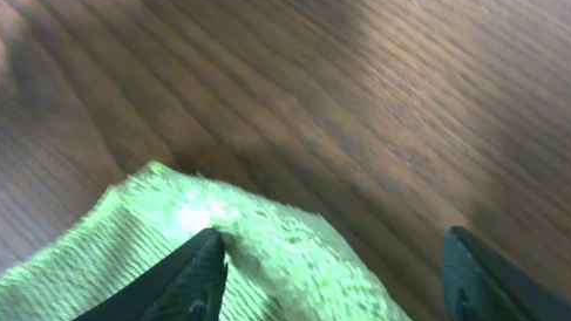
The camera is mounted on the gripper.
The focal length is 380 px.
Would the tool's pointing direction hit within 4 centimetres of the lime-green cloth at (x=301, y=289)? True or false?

True.

